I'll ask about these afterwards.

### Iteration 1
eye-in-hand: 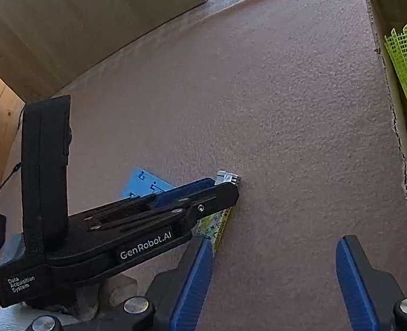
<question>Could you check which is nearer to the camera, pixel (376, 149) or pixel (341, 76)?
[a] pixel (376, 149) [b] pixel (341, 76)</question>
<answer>[a]</answer>

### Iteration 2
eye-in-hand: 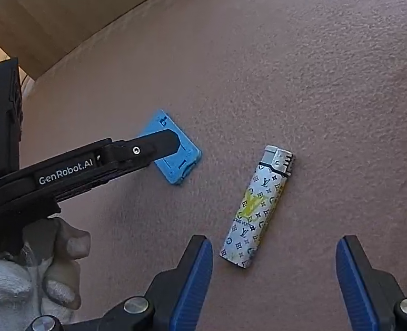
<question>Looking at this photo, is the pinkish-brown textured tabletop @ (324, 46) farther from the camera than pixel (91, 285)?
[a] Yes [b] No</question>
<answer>[b]</answer>
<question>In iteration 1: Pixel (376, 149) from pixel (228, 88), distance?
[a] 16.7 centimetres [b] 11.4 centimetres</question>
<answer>[a]</answer>

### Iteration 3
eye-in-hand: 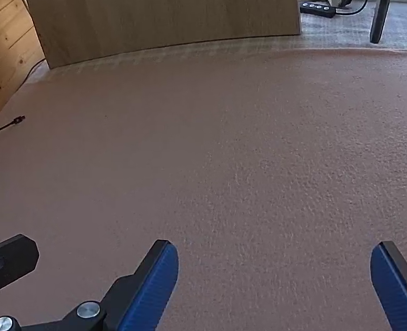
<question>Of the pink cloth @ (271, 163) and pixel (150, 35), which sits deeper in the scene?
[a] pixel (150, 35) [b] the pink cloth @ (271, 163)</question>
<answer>[a]</answer>
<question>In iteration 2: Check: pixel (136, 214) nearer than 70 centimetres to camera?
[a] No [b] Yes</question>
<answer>[b]</answer>

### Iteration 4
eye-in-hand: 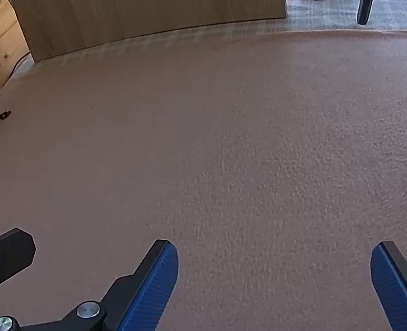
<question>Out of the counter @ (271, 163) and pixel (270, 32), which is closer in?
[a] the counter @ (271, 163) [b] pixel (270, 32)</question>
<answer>[a]</answer>
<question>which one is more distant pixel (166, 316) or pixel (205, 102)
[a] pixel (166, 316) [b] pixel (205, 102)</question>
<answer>[b]</answer>
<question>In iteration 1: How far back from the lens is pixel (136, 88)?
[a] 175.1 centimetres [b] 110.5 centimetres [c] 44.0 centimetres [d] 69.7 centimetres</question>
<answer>[c]</answer>
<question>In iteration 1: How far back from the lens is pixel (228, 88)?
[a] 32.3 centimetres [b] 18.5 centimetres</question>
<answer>[a]</answer>
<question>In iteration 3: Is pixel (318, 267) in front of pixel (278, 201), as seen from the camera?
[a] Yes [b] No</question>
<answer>[a]</answer>
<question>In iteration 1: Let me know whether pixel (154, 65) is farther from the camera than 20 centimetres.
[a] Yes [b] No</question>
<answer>[a]</answer>
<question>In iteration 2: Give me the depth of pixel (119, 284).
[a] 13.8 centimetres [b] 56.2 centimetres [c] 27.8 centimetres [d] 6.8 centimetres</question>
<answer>[c]</answer>
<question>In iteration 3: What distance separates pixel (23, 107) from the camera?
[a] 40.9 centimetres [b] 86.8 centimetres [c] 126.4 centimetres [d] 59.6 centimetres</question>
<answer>[d]</answer>
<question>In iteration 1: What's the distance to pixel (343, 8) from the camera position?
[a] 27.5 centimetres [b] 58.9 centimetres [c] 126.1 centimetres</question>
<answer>[a]</answer>
